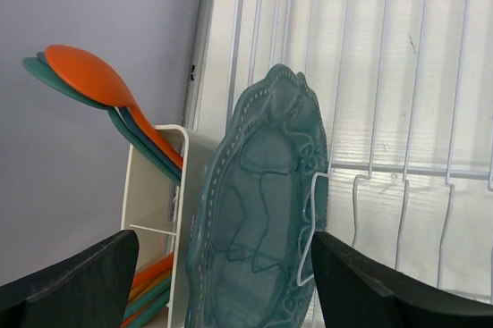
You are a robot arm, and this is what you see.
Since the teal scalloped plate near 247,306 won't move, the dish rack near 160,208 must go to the right in the image to meet it.
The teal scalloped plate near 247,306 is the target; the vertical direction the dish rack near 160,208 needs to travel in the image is down.
